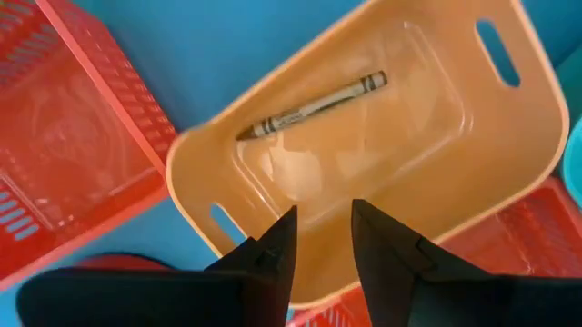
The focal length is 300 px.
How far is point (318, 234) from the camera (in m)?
0.187
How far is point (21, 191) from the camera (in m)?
0.201
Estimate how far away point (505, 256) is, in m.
0.187
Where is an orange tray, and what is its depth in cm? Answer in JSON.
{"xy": [509, 127], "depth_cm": 13.2}
